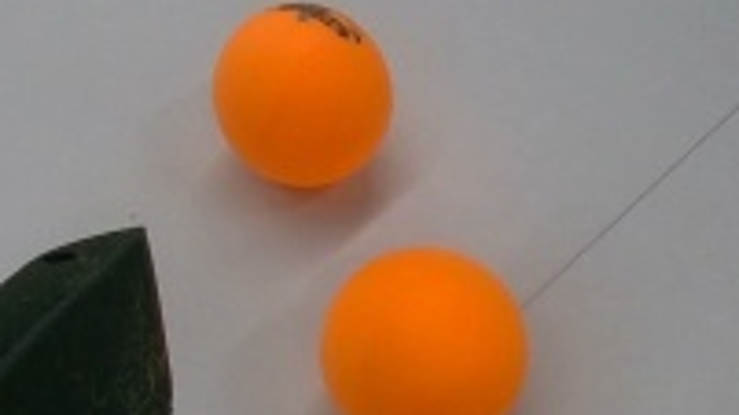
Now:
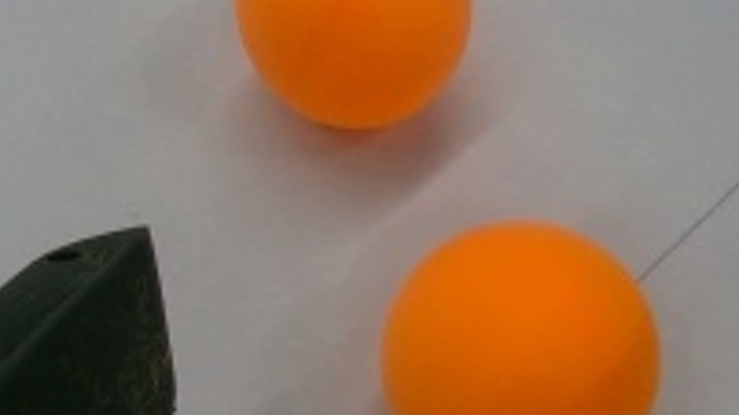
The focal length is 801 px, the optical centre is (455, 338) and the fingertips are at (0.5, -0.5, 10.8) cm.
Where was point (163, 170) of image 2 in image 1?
[158, 222]
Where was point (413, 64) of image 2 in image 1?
[349, 137]
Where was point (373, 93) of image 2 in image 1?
[317, 159]
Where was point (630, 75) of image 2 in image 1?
[528, 140]
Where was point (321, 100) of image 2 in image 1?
[279, 166]
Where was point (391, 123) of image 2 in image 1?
[334, 181]
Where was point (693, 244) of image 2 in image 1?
[579, 268]
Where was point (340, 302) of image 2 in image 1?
[295, 320]
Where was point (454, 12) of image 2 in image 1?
[379, 98]
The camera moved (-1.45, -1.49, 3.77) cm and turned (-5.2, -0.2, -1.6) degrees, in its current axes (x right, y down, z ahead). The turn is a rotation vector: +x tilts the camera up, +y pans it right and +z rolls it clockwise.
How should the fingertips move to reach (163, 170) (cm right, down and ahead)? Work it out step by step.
Match in image 1: (158, 222)
Lens distortion: small
Corrected for the turn = (158, 222) rotated by (5.2, 0.2, 1.6) degrees = (160, 138)
Shift in y = 138 - 170 = -32 px
Pixels from centre = 138 - 338 = -200 px
Depth = (focal length * move down - pixels from centre * move ahead) / shift = (801 * (-1.49) - (-200) * 3.77) / (-32) = (-1193.49 - (-754)) / (-32) = -439.49 / (-32) = 13.7 cm
Right of the camera = (x - centre x) * depth / focal length = (163 - 455) * 13.7 / 801 = -5.0 cm
Down from the camera = (y - centre y) * depth / focal length = (170 - 338) * 13.7 / 801 = -2.9 cm
From the fingertips = (right, down, depth) - fingertips = (-5.0, -2.9, 13.7) - (0.5, -0.5, 10.8) = (-5.5, -2.4, 2.9) cm
Between the fingers? no
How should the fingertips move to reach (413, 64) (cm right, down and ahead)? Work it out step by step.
Match in image 1: (349, 137)
Lens distortion: small
Corrected for the turn = (349, 137) rotated by (5.2, 0.2, 1.6) degrees = (356, 55)
Shift in x = 356 - 413 = -57 px
Pixels from centre = 356 - 455 = -99 px
Depth = (focal length * move right - pixels from centre * move ahead) / shift = (801 * (-1.45) - (-99) * 3.77) / (-57) = (-1161.45 - (-373.23)) / (-57) = -788.22 / (-57) = 13.8 cm
Right of the camera = (x - centre x) * depth / focal length = (413 - 455) * 13.8 / 801 = -0.7 cm
Down from the camera = (y - centre y) * depth / focal length = (64 - 338) * 13.8 / 801 = -4.7 cm
From the fingertips = (right, down, depth) - fingertips = (-0.7, -4.7, 13.8) - (0.5, -0.5, 10.8) = (-1.2, -4.2, 3.0) cm
Between the fingers? no
